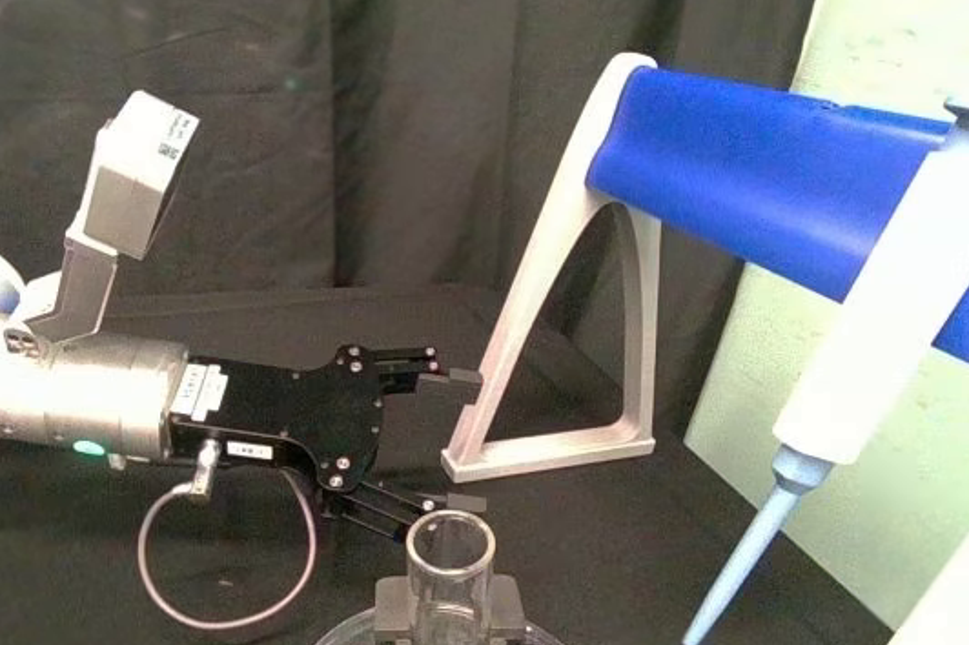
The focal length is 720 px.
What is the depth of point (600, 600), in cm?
41.2
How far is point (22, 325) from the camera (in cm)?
29.4
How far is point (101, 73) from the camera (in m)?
0.642
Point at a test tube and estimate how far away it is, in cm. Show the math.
Pixel: (448, 542)
Endpoints: (412, 627), (489, 627)
Span in pixels = 489 − 412 = 77 px
Actual span ≈ 1.5 cm
Distance = focal length × actual span / span in pixels = 720 × 1.5 / 77 = 14.0 cm
